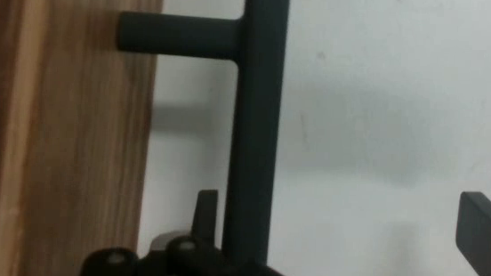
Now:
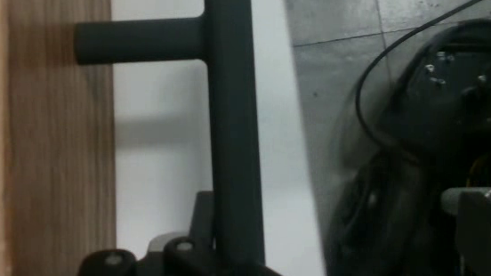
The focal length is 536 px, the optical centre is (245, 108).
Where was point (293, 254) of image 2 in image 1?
out of view
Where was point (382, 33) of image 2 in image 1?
out of view
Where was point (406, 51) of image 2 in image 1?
out of view
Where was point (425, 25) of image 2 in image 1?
out of view
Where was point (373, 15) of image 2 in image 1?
out of view
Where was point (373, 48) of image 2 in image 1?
out of view
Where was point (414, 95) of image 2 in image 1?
out of view
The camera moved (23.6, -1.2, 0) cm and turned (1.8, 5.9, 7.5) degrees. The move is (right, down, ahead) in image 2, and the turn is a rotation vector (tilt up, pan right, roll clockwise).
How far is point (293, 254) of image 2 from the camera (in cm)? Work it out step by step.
Match in image 1: out of view, so can't triangulate
Estimated depth ≈ 24.1 cm
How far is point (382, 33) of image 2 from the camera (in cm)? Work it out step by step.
Match in image 1: out of view, so can't triangulate
Estimated depth ≈ 106.9 cm
